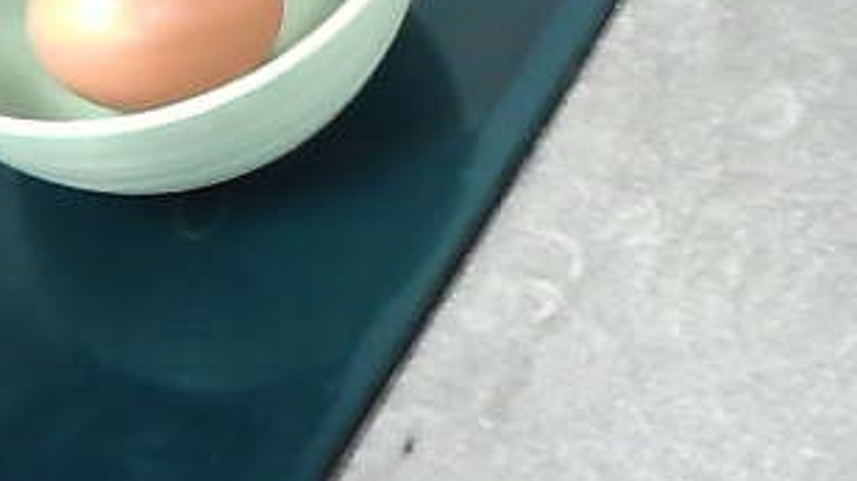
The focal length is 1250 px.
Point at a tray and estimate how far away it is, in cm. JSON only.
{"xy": [112, 390], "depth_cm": 28.7}
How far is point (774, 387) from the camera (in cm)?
26.8
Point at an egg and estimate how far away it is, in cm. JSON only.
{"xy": [143, 29], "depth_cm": 26.9}
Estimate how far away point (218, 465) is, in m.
0.275
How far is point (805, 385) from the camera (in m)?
0.268
